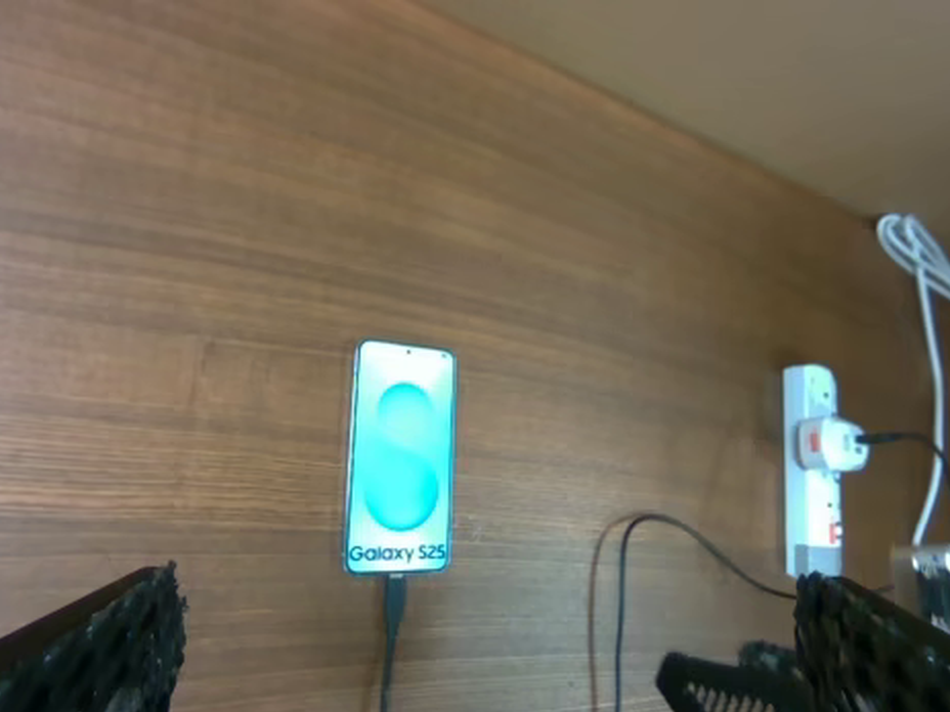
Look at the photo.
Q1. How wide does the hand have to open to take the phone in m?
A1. 0.07m.

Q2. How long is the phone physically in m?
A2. 0.14m.

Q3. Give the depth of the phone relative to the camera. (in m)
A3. 0.44m.

